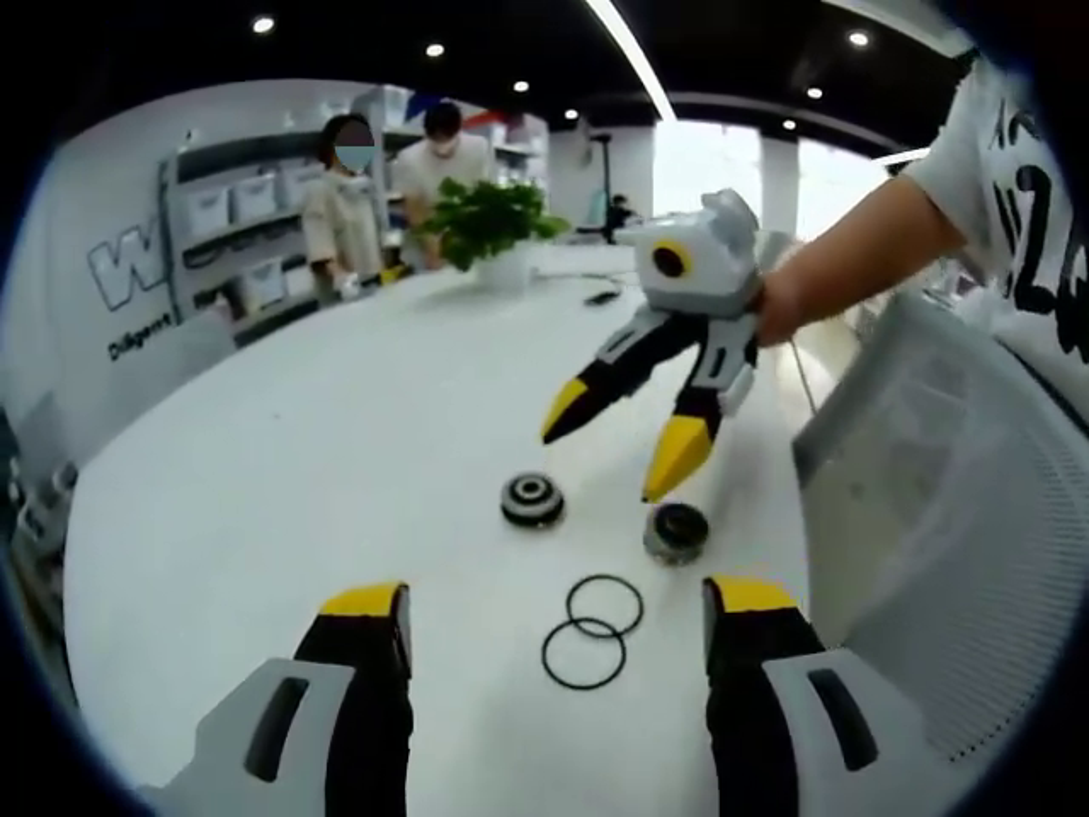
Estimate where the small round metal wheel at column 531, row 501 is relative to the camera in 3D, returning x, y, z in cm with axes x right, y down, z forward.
-1.3, 5.5, 23.4
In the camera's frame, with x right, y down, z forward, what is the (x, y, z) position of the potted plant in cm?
-15.1, -44.9, 73.3
